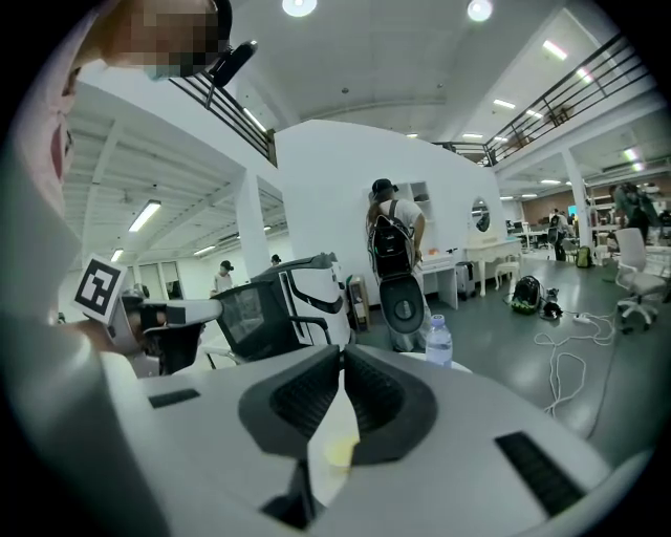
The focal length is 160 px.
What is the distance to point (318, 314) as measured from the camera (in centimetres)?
117.4

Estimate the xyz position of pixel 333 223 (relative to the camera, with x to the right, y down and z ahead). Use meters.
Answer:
(-0.123, -0.672, 2.434)

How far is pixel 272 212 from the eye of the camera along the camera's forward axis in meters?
3.920

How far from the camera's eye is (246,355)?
79.8 centimetres

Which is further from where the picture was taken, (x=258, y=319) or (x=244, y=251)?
(x=244, y=251)

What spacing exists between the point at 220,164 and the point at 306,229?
1.517 m

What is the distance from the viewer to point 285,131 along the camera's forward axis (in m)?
2.365

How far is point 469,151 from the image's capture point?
3.479m

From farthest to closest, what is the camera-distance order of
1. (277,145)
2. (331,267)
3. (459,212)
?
(277,145) → (459,212) → (331,267)

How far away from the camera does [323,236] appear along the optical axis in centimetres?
247.5

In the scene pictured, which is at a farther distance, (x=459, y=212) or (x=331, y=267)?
(x=459, y=212)

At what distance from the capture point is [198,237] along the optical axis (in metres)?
3.911

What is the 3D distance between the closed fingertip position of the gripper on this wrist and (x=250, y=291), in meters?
1.137

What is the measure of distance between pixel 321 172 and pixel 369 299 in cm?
223.8

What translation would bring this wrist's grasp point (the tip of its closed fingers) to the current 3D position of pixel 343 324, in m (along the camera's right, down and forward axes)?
(0.021, 0.465, 1.246)

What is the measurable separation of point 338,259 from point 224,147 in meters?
2.108

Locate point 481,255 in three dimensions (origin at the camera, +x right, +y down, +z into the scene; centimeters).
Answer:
(203.4, -16.1, 184.6)

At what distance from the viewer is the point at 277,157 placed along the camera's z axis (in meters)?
2.442

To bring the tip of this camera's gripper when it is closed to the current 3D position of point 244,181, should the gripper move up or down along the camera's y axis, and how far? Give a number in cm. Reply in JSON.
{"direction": "up", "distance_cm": 109.5}

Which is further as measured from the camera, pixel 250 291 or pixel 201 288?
pixel 201 288

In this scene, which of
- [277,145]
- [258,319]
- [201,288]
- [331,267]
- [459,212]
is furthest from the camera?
[201,288]

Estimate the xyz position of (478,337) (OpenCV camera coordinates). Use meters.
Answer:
(1.351, 0.700, 1.187)

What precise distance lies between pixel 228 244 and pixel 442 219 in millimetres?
5760

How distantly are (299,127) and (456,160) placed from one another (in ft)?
9.509

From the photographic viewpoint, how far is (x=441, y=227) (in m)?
2.218

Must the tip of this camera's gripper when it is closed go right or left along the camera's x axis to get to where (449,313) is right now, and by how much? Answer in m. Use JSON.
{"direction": "right", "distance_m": 1.419}

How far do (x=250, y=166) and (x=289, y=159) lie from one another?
992mm
